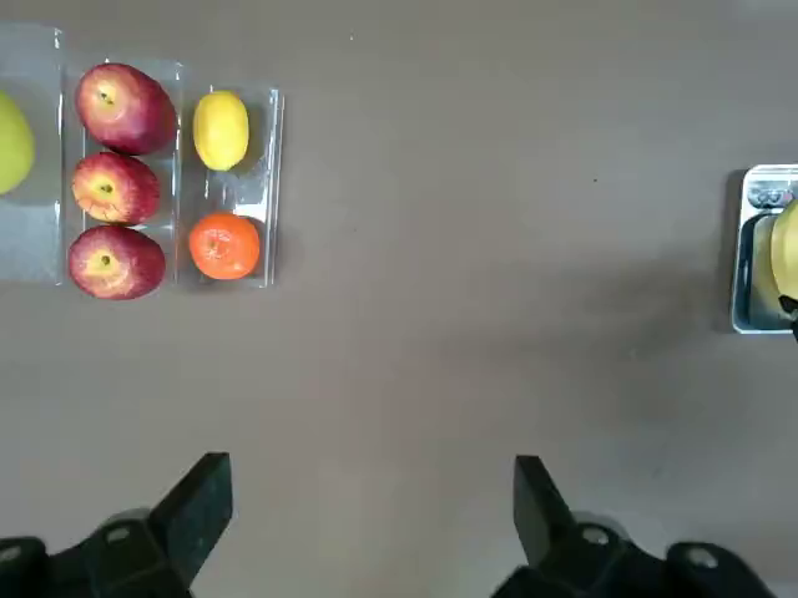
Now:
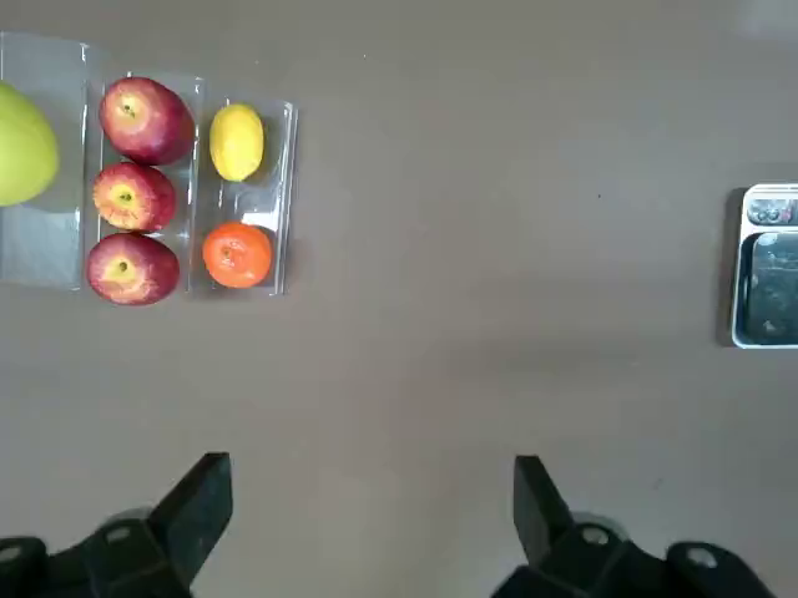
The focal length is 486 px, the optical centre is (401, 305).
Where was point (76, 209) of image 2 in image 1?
[55, 202]
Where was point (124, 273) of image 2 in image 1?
[106, 267]
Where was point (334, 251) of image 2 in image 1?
[325, 241]
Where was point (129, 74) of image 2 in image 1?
[106, 60]
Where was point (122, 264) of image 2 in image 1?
[105, 258]
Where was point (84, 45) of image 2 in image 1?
[58, 30]
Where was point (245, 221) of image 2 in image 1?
[232, 211]
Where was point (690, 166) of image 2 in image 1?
[688, 148]
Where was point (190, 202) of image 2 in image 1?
[174, 193]
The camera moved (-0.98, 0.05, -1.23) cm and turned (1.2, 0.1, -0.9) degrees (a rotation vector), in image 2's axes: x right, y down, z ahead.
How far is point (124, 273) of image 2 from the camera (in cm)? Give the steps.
In image 1: (106, 267)
Lens distortion: small
Without the rotation = (106, 267) rotated by (-1.2, -0.1, 0.9) degrees = (106, 273)
Parallax in x = 106 - 124 = -18 px
Pixels from centre = 106 - 401 = -295 px
Depth = (focal length * move right - pixels from centre * move ahead) / parallax = (486 * (-0.98) - (-295) * (-1.23)) / (-18) = (-476.28 - 362.85) / (-18) = -839.13 / (-18) = 46.6 cm
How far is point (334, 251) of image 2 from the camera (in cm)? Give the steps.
In image 1: (325, 241)
Lens distortion: small
Without the rotation = (325, 241) rotated by (-1.2, -0.1, 0.9) degrees = (325, 250)
Parallax in x = 325 - 334 = -9 px, too small to triangulate
Estimated depth ~ 61.5 cm
